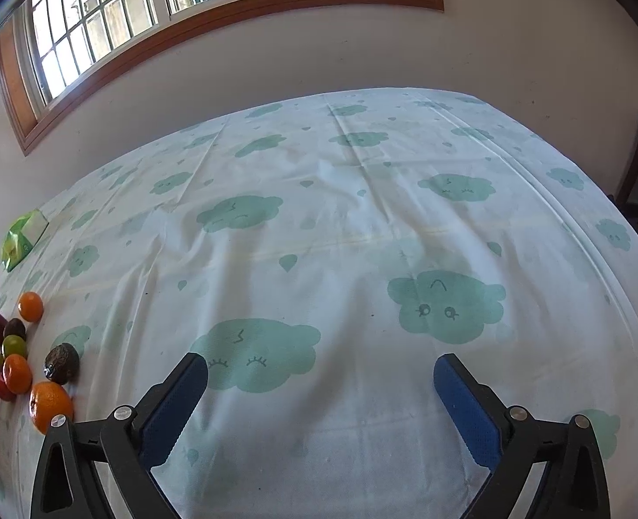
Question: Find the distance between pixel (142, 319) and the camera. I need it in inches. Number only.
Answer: 6.0

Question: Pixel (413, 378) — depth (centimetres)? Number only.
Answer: 10.9

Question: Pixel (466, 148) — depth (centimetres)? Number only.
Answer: 25.0

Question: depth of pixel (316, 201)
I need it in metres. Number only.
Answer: 0.206

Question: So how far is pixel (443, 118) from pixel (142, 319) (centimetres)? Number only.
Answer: 42.1

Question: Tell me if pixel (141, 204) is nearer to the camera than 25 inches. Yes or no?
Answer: yes

